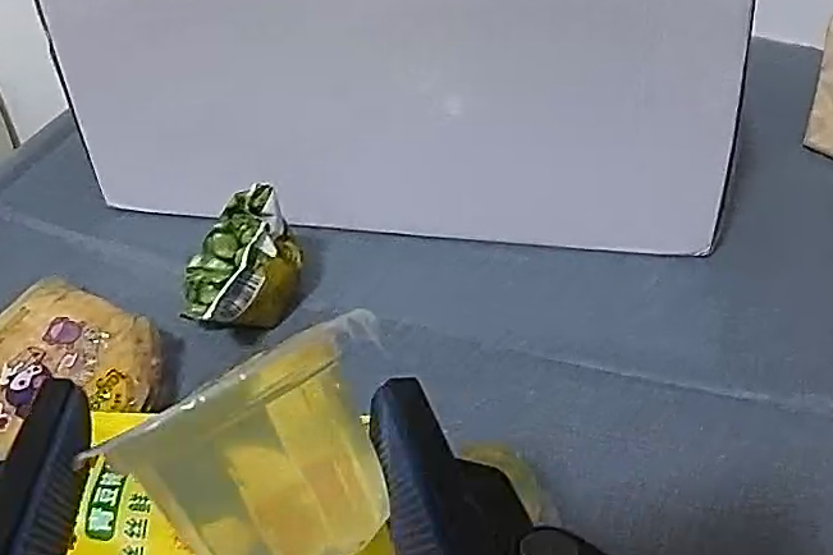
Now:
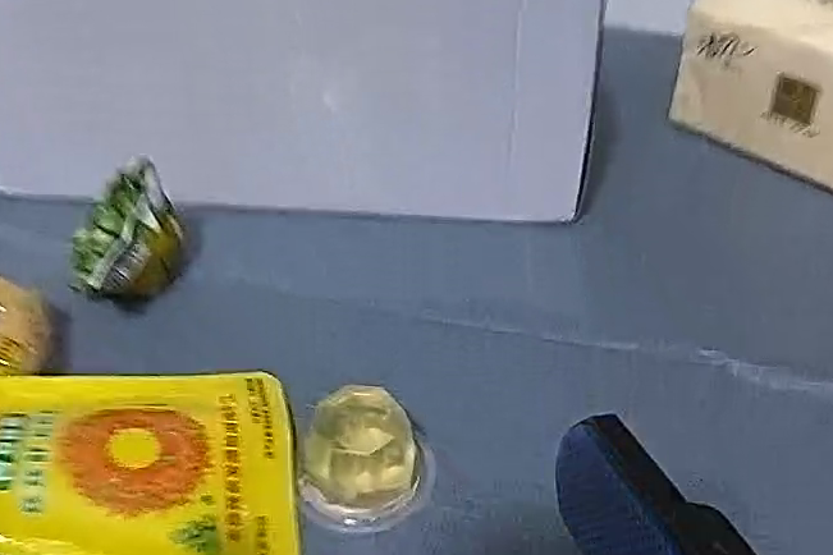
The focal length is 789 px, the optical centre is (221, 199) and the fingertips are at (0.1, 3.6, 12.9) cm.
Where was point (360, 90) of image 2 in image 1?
[489, 110]
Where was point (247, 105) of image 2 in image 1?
[371, 126]
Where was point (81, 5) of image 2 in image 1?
[195, 15]
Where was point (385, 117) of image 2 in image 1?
[515, 139]
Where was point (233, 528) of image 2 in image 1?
out of view
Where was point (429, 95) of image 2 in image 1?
[563, 119]
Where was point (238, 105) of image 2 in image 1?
[362, 125]
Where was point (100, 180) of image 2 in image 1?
[216, 206]
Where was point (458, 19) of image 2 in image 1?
[594, 39]
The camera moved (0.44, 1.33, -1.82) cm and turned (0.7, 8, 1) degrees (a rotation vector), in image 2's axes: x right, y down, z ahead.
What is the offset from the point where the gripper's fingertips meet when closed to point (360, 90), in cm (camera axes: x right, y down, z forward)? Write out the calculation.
In image 1: (489, 110)
Lens distortion: small
With the camera's turn undone = (489, 110) rotated by (-0.7, -8, -1) degrees = (369, 119)
Disparity in y = 119 - 90 = 29 px
Pixels from centre = 119 - 199 = -80 px
Depth = (focal length * move down - pixels from centre * move ahead) / disparity = (789 * 1.33 - (-80) * (-1.82)) / 29 = (1049.37 - 145.6) / 29 = 903.77 / 29 = 31.2 cm
Right of the camera = (x - centre x) * depth / focal length = (360 - 221) * 31.2 / 789 = 5.5 cm
Down from the camera = (y - centre y) * depth / focal length = (90 - 199) * 31.2 / 789 = -4.3 cm
From the fingertips = (right, down, depth) - fingertips = (5.5, -4.3, 31.2) - (0.1, 3.6, 12.9) = (5.4, -7.9, 18.3) cm
Between the fingers? no
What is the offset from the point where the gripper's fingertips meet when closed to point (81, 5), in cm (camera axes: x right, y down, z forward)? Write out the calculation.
In image 1: (195, 15)
Lens distortion: too large to triangulate
Estimated depth ~ 31.4 cm
Right of the camera ~ -5.8 cm
Down from the camera ~ -8.0 cm
From the fingertips = (right, down, depth) - fingertips = (-5.8, -8.0, 31.4) - (0.1, 3.6, 12.9) = (-5.9, -11.6, 18.5) cm
Between the fingers? no
